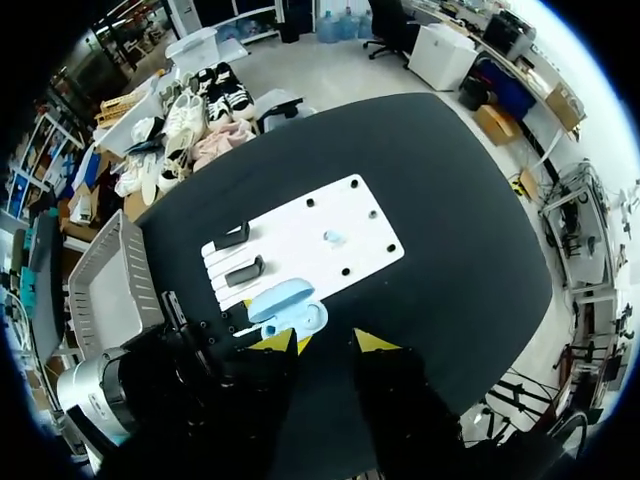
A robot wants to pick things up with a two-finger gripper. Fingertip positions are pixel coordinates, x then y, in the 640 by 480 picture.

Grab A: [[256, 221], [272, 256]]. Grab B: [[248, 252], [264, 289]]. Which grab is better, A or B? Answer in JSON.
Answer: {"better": "B", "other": "slips"}

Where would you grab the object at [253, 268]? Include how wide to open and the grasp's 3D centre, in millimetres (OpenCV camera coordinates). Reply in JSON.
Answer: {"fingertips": [[244, 261], [255, 287]], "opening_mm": 42, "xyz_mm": [-112, 35, 301]}

